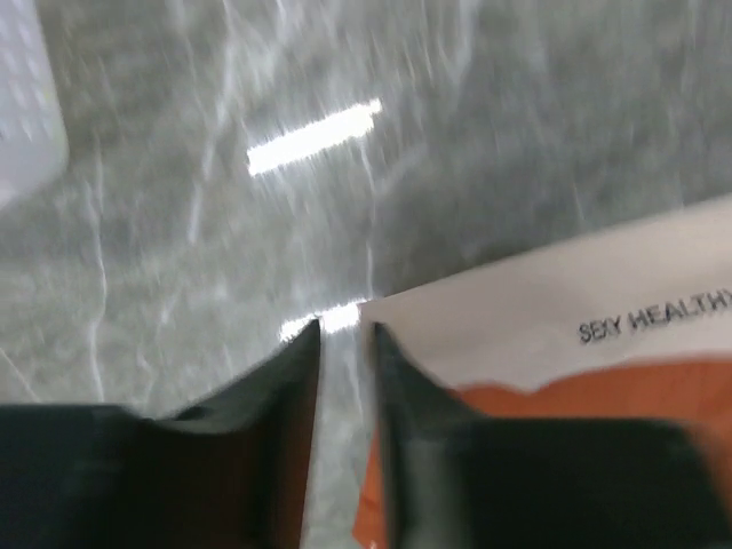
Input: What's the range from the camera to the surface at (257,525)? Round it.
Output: Somewhere near 3 in.
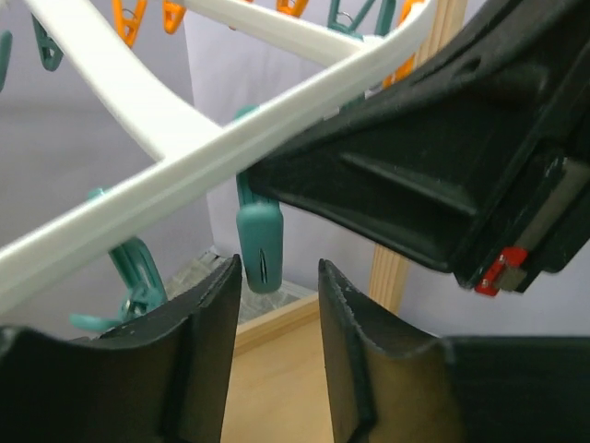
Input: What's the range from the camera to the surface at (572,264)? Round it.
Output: Somewhere near 19 in.
